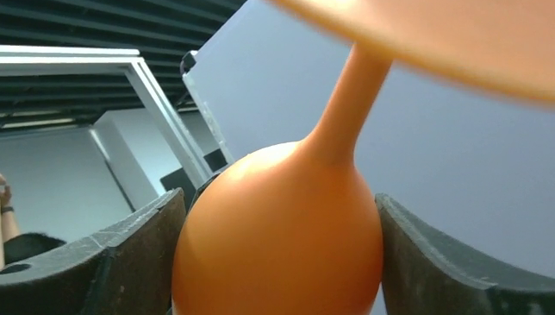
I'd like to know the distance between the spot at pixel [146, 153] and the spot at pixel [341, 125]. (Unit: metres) about 3.319m
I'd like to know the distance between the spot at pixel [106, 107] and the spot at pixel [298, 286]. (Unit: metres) about 3.649m
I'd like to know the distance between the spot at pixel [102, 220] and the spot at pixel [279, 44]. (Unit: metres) about 2.711m
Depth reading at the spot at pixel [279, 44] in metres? about 0.636m
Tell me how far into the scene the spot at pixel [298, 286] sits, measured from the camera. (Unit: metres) about 0.103m
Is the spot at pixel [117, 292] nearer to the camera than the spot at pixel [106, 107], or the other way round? the spot at pixel [117, 292]
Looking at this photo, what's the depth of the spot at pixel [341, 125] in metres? about 0.101m
